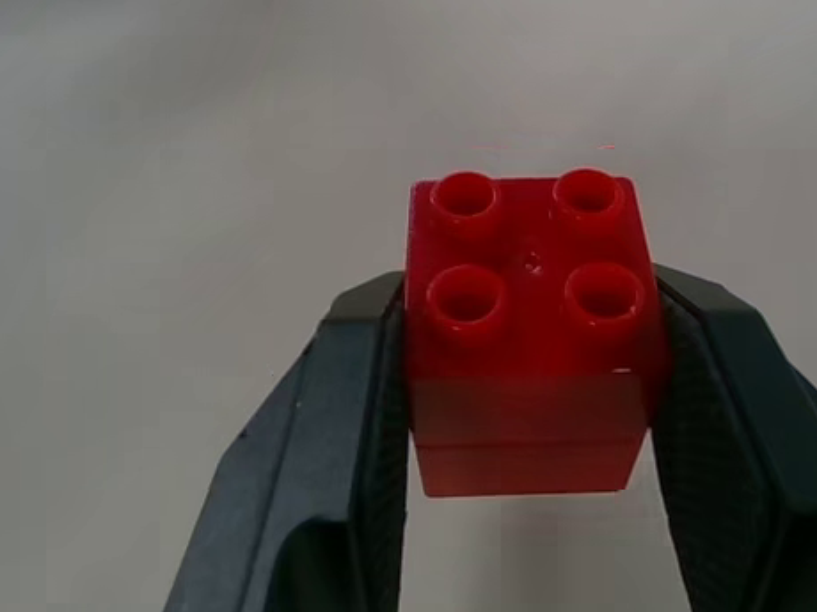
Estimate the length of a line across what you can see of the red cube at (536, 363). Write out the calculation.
Real span: about 4.3 cm
Edges: (531, 177), (540, 493)
Apparent span = sqrt((540 - 531)^2 + (493 - 177)^2) = 316 px
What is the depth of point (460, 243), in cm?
8.7
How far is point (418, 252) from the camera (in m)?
0.09
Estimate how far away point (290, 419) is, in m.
0.07
